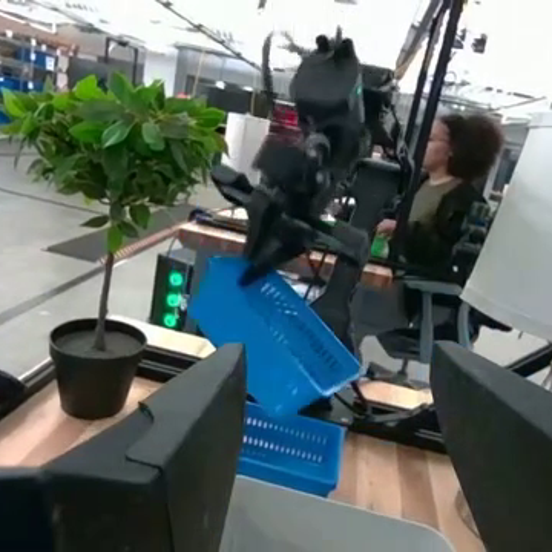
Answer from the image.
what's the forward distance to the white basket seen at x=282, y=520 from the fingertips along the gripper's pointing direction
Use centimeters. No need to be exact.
22
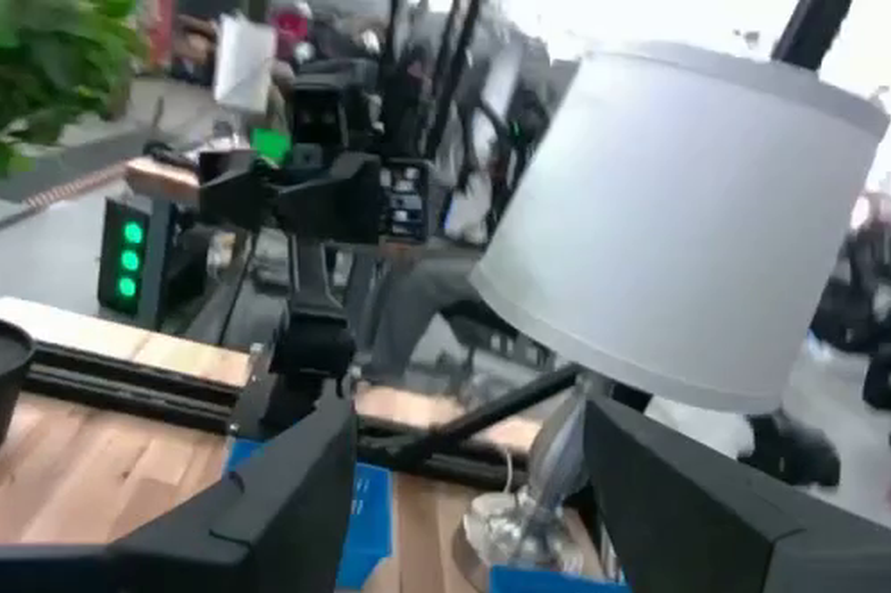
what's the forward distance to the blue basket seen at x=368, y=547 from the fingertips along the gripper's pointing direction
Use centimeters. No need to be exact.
30
